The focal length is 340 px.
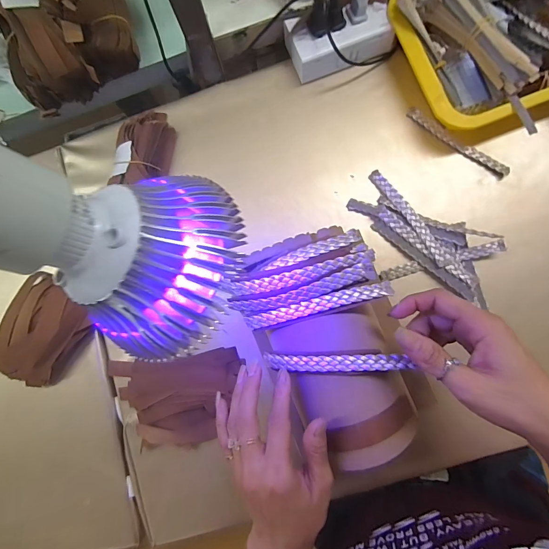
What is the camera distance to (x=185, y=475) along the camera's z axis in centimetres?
39.8

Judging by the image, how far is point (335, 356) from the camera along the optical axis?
28.6cm

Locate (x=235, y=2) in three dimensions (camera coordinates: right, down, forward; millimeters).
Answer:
(-50, -349, 419)

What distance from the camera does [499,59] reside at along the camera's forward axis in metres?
0.37

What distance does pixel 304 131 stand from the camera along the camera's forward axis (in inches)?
17.17

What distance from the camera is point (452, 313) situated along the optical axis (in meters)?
0.26

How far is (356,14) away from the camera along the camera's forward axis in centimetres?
39.3

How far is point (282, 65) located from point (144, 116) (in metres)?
0.20

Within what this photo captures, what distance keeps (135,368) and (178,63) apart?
1.303 feet

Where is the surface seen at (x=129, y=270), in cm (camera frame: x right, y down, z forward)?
(-5.3, -0.2, 12.0)

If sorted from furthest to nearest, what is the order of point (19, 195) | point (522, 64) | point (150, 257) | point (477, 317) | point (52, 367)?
1. point (52, 367)
2. point (522, 64)
3. point (477, 317)
4. point (150, 257)
5. point (19, 195)

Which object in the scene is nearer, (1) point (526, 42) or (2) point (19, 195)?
(2) point (19, 195)

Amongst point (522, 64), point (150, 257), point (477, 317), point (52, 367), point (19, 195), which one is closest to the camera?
point (19, 195)

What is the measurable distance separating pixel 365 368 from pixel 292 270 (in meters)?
0.10

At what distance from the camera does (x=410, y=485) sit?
38.2 centimetres

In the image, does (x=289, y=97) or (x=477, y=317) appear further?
(x=289, y=97)

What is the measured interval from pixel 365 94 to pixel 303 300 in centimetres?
30.2

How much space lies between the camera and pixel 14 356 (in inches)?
15.90

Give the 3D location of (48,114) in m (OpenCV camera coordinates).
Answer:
(-0.295, -0.208, 0.417)

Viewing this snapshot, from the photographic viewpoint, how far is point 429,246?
388 mm

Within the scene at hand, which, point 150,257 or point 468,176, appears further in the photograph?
point 468,176

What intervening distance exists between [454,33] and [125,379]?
0.57 metres

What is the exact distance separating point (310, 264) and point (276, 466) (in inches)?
6.20
